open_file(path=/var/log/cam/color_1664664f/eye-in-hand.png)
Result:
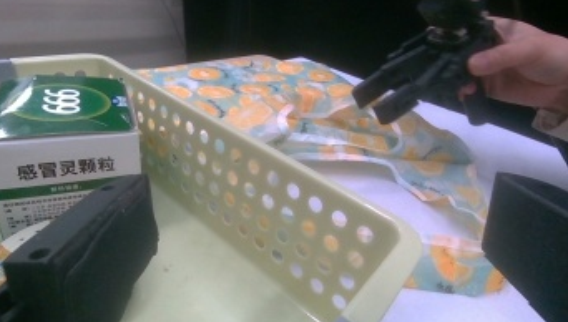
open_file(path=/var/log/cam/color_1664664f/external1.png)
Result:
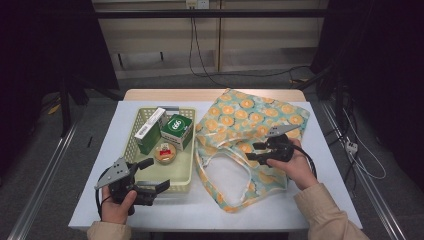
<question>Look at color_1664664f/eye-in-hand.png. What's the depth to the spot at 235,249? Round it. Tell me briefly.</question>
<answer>Estimated at 0.24 m.</answer>
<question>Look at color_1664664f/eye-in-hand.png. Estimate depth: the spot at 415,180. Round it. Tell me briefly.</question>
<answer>Maybe 0.35 m.</answer>
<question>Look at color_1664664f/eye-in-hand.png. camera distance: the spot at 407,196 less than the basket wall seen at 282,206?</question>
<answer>no</answer>
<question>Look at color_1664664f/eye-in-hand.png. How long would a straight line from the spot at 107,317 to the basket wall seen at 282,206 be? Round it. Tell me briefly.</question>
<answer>That's roughly 0.14 m.</answer>
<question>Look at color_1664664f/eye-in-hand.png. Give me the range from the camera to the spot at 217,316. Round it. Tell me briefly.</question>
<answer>0.20 m from the camera.</answer>
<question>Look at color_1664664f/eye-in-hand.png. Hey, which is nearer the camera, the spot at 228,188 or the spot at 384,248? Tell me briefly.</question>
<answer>The spot at 384,248, I think.</answer>
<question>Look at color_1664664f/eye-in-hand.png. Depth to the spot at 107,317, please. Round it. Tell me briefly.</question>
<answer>Roughly 0.07 m.</answer>
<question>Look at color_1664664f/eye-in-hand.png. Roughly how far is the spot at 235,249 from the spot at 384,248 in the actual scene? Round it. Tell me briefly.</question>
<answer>It's about 0.11 m.</answer>
